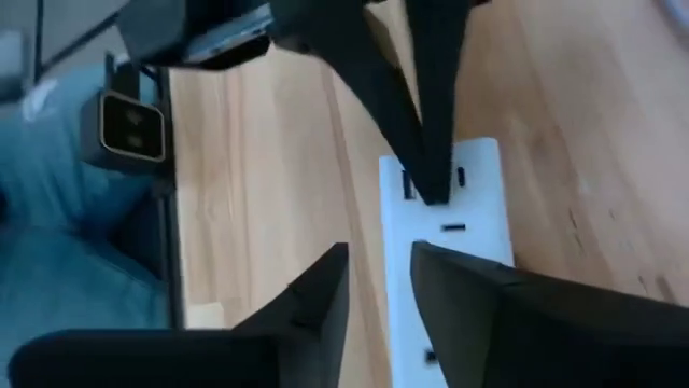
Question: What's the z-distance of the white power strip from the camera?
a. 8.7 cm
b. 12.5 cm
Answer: b

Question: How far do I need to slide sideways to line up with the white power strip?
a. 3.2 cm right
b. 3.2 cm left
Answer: a

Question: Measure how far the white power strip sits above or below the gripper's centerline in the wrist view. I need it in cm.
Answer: 0.2 cm up

